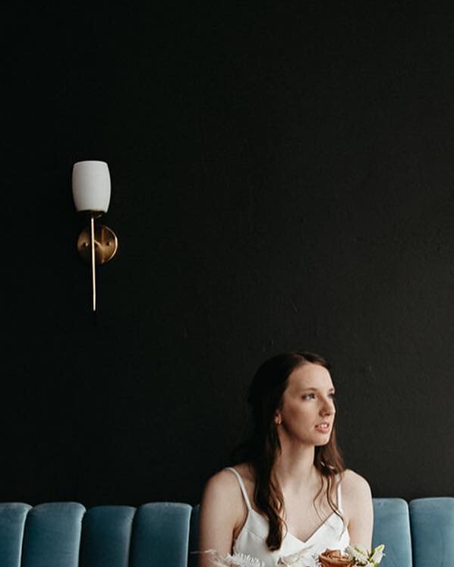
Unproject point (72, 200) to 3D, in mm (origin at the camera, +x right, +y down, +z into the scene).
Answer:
(-596, -317, 4379)

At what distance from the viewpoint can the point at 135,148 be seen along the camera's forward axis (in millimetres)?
4389

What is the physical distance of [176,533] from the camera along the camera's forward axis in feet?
12.1

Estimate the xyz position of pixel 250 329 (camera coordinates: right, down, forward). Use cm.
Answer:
(9, 18, 421)

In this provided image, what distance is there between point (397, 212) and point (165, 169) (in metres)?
0.91

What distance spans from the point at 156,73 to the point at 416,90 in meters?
1.02

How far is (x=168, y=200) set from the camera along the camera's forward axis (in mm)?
4339

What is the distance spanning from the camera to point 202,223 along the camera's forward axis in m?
4.31

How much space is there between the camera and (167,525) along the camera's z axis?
3.72 m

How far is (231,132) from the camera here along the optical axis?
4365mm

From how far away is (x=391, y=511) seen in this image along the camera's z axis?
3.65 m

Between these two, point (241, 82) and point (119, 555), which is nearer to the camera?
point (119, 555)

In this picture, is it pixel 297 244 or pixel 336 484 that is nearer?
pixel 336 484

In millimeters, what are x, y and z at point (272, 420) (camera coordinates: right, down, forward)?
(136, 413, 3283)

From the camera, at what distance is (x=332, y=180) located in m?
4.29

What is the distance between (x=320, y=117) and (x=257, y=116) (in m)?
0.24

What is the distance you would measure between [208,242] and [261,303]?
315 millimetres

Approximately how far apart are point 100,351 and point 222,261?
584mm

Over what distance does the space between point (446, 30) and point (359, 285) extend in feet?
3.45

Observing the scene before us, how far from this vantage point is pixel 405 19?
437 cm
